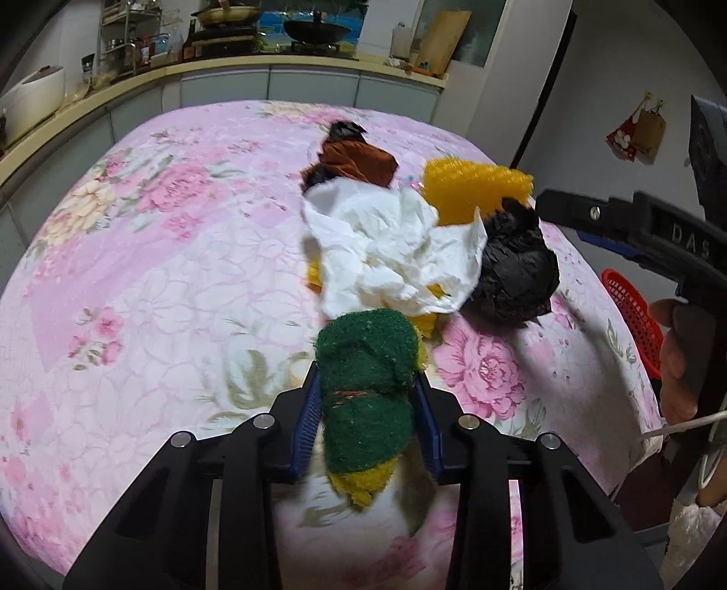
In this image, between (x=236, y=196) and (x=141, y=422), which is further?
(x=236, y=196)

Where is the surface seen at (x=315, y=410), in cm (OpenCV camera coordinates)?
(-1.7, 3.9, 9.3)

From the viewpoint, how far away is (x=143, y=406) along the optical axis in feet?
0.307

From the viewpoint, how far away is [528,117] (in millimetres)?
856

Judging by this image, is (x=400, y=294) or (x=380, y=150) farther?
(x=380, y=150)

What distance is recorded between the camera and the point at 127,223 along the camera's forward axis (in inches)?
6.44

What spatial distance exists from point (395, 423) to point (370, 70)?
1233 mm

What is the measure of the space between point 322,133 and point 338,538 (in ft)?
1.320

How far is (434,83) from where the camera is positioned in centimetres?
91.9

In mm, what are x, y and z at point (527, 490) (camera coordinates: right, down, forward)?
(47, 54, 56)

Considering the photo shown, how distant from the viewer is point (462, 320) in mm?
167

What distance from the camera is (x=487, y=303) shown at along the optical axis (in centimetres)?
15.2

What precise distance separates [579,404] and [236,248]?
0.833ft

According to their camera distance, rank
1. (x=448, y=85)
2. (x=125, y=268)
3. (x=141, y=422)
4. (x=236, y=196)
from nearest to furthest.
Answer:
(x=141, y=422), (x=125, y=268), (x=236, y=196), (x=448, y=85)

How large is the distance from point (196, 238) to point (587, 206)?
0.765 feet

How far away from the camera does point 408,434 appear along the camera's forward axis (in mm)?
89

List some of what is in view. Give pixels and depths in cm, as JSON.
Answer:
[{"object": "black crumpled wad", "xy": [518, 272], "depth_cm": 13.3}, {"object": "brown wad", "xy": [359, 159], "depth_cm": 20.9}]

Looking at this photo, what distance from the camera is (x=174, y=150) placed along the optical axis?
0.238 metres
